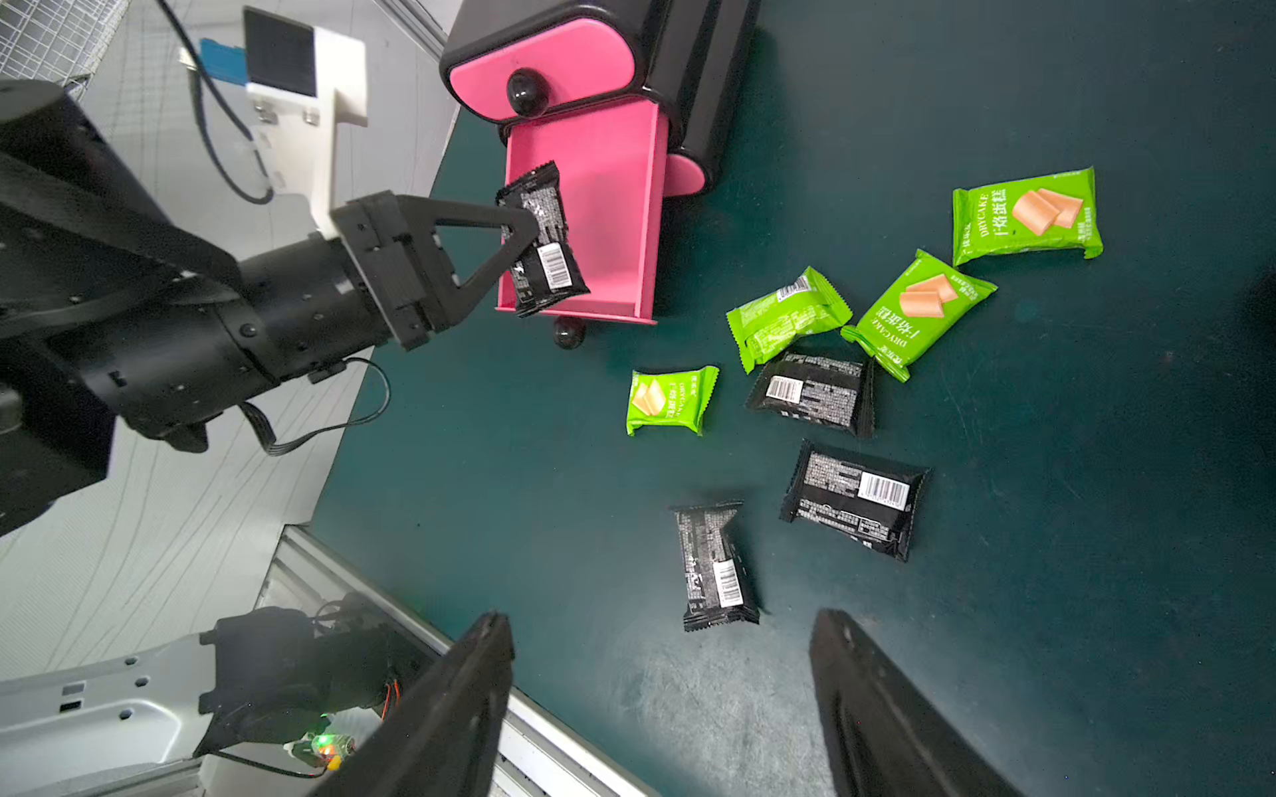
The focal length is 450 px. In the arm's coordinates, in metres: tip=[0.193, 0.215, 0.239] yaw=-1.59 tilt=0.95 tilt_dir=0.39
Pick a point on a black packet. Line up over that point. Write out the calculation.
Black packet: pixel (852, 491)
Going straight down, the gripper lands at: (833, 605)
Error right in the image ≈ 0.023 m
Error up in the image ≈ 0.064 m
Image right, in the arm's axes = (cos(yaw), sin(yaw)) = (cos(-1.59), sin(-1.59)) = (-0.019, -1.000)
Image up, in the arm's axes = (-sin(yaw), cos(yaw)) = (1.000, -0.019)
Move = error right · image right + error up · image up = 0.023 · (-0.019, -1.000) + 0.064 · (1.000, -0.019) = (0.064, -0.024) m
Target = tip + move = (0.193, 0.215) + (0.064, -0.024) = (0.257, 0.191) m
Distance to move = √(0.064² + (-0.024)²) = 0.068 m
Lined up before moving (within 0.02 m)? 0.068 ≥ 0.02, so no
